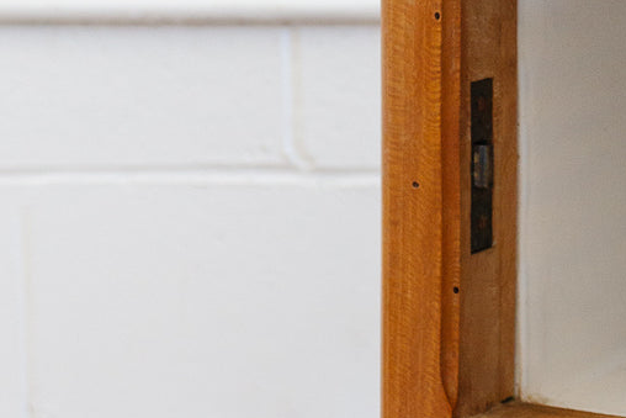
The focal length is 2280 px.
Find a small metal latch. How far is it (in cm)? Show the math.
Location: (482, 164)
Endpoints: (482, 80), (482, 250)
Size in pixels = 250 − 80 = 170 px
Physical size ≈ 7.2 cm
Distance from the camera = focal length × physical size ÷ size in pixels = 2280 × 7.2 ÷ 170 = 96.6 cm
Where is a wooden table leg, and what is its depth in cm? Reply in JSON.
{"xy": [433, 389], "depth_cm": 95.8}
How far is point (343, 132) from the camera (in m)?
1.41
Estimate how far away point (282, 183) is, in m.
1.42
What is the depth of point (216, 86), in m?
1.41
